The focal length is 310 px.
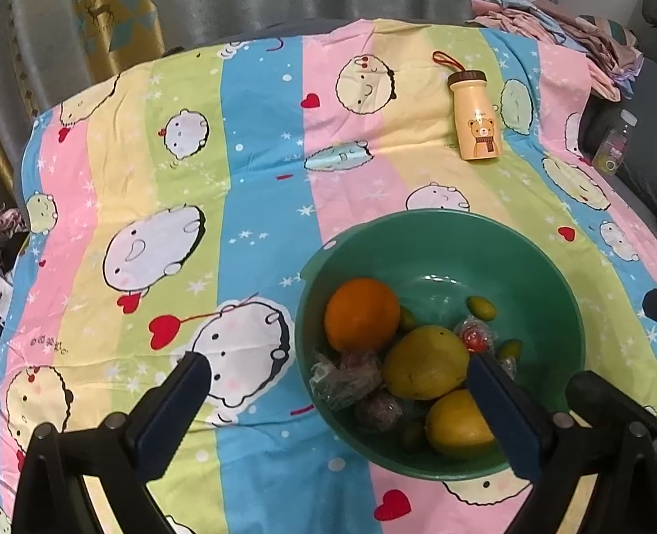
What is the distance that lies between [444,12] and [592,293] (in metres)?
0.959

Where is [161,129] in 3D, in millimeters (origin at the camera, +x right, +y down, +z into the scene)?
(-256, -207, 381)

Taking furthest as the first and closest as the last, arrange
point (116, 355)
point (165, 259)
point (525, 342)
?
point (165, 259)
point (116, 355)
point (525, 342)

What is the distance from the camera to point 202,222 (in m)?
0.380

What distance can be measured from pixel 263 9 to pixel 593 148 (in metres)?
0.889

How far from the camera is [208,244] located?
353mm

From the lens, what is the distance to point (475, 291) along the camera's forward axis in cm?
26.5

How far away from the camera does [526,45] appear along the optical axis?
0.377m

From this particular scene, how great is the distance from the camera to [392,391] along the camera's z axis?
0.203 metres

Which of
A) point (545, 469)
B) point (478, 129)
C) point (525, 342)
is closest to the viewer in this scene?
point (545, 469)

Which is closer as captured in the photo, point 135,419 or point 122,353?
point 135,419

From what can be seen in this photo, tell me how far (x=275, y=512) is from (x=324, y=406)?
0.370 ft

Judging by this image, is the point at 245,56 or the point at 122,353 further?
the point at 245,56

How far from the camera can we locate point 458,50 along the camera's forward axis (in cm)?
38.2

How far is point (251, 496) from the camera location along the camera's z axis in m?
0.182

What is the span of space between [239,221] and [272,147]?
0.140m

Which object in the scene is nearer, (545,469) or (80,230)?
(545,469)

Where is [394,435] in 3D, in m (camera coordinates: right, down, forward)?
(0.047, 0.123, 0.195)

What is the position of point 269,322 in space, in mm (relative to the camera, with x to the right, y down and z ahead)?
(-56, 52, 281)

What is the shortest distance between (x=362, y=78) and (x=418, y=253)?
28.4 cm

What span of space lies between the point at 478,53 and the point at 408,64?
0.145m

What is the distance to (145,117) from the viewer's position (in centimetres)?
36.6

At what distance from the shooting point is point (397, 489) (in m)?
0.178
